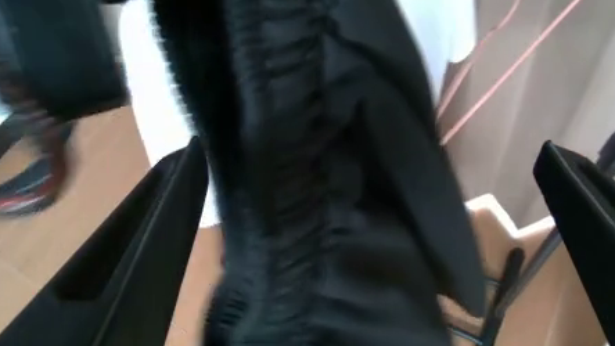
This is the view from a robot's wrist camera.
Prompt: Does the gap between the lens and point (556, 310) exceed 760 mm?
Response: yes

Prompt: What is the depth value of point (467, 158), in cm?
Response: 112.8 cm from the camera.

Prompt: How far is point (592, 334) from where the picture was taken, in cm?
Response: Point (592, 334) sits about 103.6 cm away.

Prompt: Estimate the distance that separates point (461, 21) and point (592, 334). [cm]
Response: approx 84.4 cm

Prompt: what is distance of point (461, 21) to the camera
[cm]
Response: I'd estimate 69.8 cm.

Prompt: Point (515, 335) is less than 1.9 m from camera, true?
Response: yes

